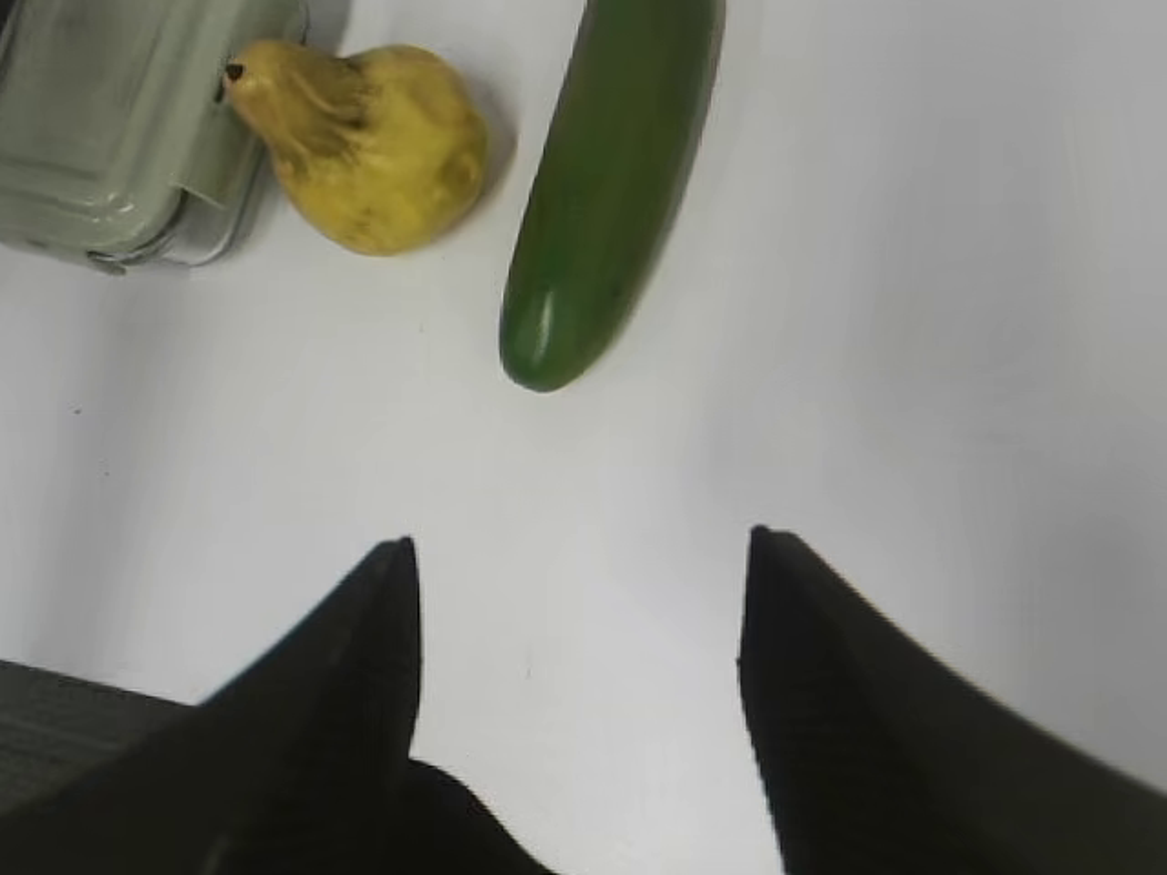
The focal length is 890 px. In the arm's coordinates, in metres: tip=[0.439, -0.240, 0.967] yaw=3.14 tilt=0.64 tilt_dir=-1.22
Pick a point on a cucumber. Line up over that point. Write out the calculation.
Cucumber: pixel (611, 183)
Spot straight below the gripper: (708, 569)
Gap right in the image ≈ -0.023 m
Gap up in the image ≈ 0.125 m
Image right, in the arm's axes = (cos(yaw), sin(yaw)) = (cos(3.14), sin(3.14)) = (-1.000, 0.002)
Image up, in the arm's axes = (-sin(yaw), cos(yaw)) = (-0.002, -1.000)
Move = gap right · image right + gap up · image up = -0.023 · (-1.000, 0.002) + 0.125 · (-0.002, -1.000) = (0.023, -0.125) m
New position = tip + move = (0.439, -0.240) + (0.023, -0.125) = (0.462, -0.365) m
Distance to move = √(0.023² + (-0.125)²) = 0.127 m
Lined up before moving (within 0.02 m)? 0.127 ≥ 0.02, so no
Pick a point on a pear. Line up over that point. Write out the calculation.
Pear: pixel (374, 154)
Spot straight below the gripper: (708, 569)
Gap right in the image ≈ -0.097 m
Gap up in the image ≈ 0.135 m
Image right, in the arm's axes = (cos(yaw), sin(yaw)) = (cos(3.14), sin(3.14)) = (-1.000, 0.002)
Image up, in the arm's axes = (-sin(yaw), cos(yaw)) = (-0.002, -1.000)
Move = gap right · image right + gap up · image up = -0.097 · (-1.000, 0.002) + 0.135 · (-0.002, -1.000) = (0.097, -0.135) m
New position = tip + move = (0.439, -0.240) + (0.097, -0.135) = (0.536, -0.375) m
Distance to move = √(0.097² + (-0.135)²) = 0.166 m
Lined up before moving (within 0.02 m)? 0.166 ≥ 0.02, so no
